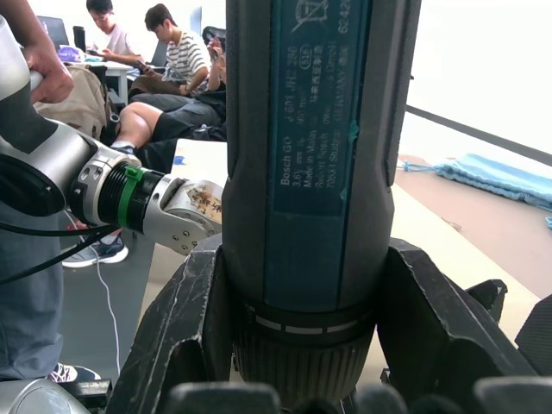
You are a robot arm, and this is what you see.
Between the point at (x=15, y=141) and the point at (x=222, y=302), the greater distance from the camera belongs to the point at (x=15, y=141).
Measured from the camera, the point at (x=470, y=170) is 690mm away.
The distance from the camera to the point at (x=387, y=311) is 76mm.
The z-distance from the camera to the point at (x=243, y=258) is 70mm.
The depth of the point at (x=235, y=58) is 62mm.
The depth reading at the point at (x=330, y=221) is 63mm.
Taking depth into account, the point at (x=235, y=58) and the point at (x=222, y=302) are 49mm apart.
